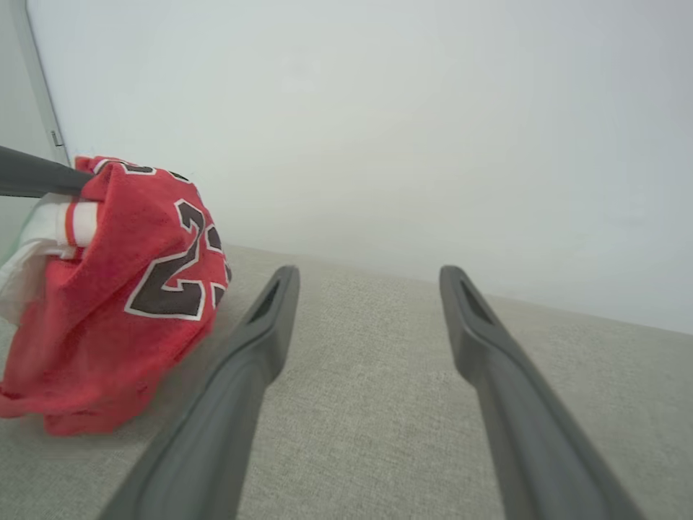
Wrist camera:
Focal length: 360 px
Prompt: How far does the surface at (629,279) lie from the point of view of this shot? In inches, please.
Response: The camera is 20.1 in from the surface at (629,279).

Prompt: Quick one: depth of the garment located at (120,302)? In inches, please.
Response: 7.4 in.

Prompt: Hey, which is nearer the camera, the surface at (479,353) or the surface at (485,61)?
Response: It's the surface at (479,353).

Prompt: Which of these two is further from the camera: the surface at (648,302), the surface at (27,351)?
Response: The surface at (648,302) is the more distant one.

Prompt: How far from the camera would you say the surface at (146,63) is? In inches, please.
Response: Around 26.7 in.

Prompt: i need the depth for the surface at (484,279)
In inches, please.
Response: Close to 23.3 in.

